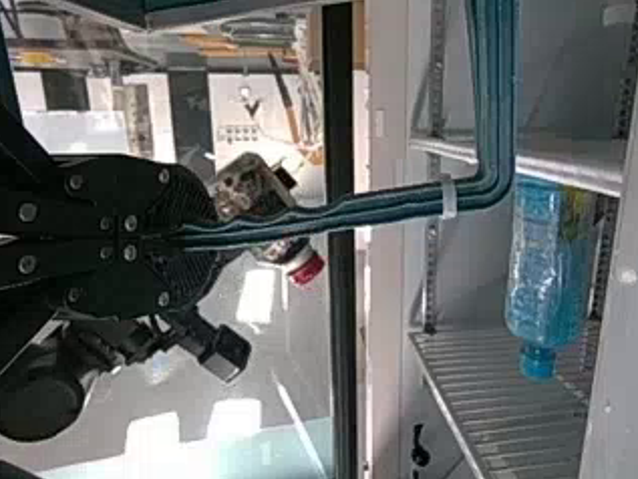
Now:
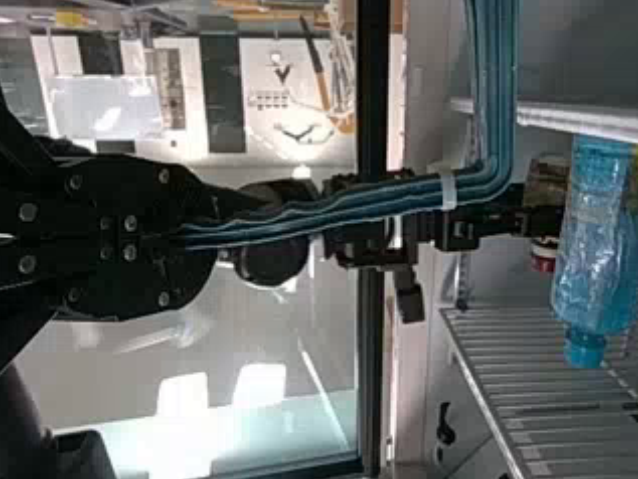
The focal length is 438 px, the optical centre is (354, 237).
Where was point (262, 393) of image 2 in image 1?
[237, 426]
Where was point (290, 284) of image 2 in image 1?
[265, 315]
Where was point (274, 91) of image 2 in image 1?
[244, 125]
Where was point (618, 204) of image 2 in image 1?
[556, 230]
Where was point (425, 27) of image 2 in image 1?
[386, 75]
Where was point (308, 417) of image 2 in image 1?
[286, 447]
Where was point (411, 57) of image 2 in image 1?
[373, 99]
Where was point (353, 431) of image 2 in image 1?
[330, 459]
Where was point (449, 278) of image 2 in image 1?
[417, 303]
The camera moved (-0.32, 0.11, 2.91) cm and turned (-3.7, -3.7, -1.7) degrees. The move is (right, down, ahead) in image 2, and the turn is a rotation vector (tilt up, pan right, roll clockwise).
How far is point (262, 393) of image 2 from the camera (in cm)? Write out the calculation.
In image 1: (237, 426)
Lens distortion: small
With the camera's turn undone = (237, 426) rotated by (3.7, 3.7, 1.7) degrees = (264, 388)
Disparity in y = 388 - 393 = -5 px, too small to triangulate
Depth ≈ 69.9 cm
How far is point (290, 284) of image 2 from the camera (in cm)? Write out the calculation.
In image 1: (265, 315)
Lens distortion: small
With the camera's turn undone = (265, 315) rotated by (3.7, 3.7, 1.7) degrees = (293, 283)
Disparity in x = 293 - 290 = 3 px, too small to triangulate
Depth ≈ 64.5 cm
